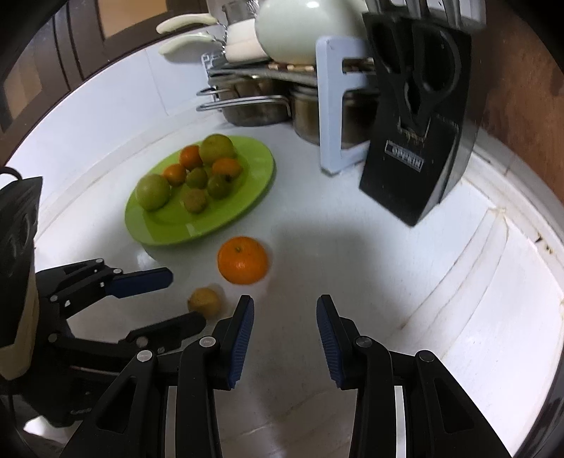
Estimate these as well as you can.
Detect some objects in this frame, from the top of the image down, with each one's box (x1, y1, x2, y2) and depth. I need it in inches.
black knife block: [360, 13, 489, 227]; 6.8 in
stainless steel pot: [196, 76, 291, 127]; 11.9 in
stainless steel pot: [291, 85, 378, 149]; 9.2 in
green lime: [199, 134, 236, 166]; 10.1 in
green plate: [125, 136, 274, 246]; 9.2 in
green lime: [185, 167, 208, 189]; 9.9 in
green lime: [135, 174, 171, 211]; 9.1 in
green lime: [207, 175, 231, 199]; 9.2 in
green lime: [183, 188, 207, 213]; 8.9 in

